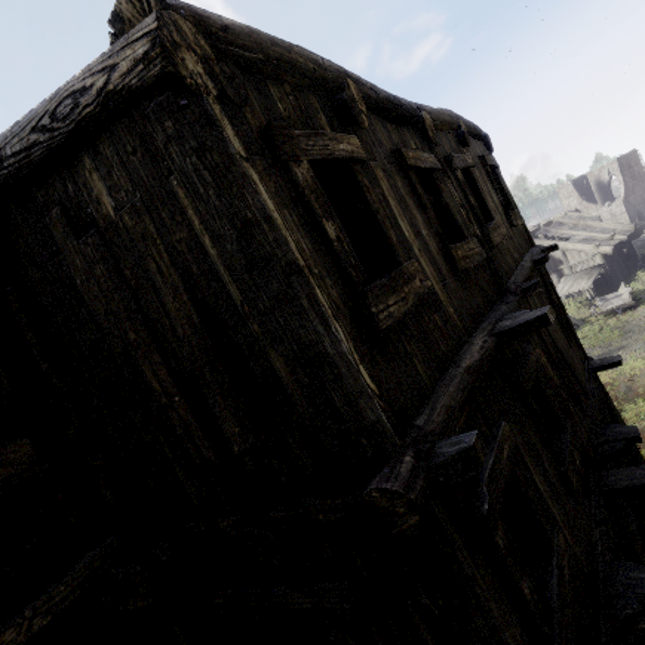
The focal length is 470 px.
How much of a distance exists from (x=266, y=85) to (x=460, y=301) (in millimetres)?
2633

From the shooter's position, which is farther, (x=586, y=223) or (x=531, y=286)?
(x=586, y=223)

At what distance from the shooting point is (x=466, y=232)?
594 cm

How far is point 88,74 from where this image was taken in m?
2.81

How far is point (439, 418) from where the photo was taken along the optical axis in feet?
9.55

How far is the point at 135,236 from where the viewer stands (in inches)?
116

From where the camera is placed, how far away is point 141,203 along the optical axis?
2.85 metres

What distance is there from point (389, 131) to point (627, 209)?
52890mm

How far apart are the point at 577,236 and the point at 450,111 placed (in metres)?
32.1

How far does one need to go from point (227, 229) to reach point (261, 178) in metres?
0.39

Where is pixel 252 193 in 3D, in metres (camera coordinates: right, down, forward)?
(-0.37, -0.67, 2.59)

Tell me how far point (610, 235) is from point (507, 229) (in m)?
31.0

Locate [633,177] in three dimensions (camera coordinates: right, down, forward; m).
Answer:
(32.35, -14.95, 49.19)

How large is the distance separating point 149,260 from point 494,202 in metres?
6.99

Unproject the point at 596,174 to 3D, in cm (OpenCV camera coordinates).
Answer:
(3116, -1668, 5399)

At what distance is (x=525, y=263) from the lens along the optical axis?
811 centimetres

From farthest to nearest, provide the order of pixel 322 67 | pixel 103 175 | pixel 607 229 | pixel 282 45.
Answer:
1. pixel 607 229
2. pixel 322 67
3. pixel 282 45
4. pixel 103 175

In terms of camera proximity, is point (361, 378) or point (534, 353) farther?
point (534, 353)

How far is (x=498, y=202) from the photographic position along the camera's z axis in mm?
8677

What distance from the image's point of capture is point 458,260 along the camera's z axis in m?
5.02

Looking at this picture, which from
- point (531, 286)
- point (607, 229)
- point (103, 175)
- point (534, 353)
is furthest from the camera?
point (607, 229)

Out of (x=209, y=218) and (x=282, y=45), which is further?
(x=282, y=45)

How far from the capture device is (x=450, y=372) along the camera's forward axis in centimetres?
360
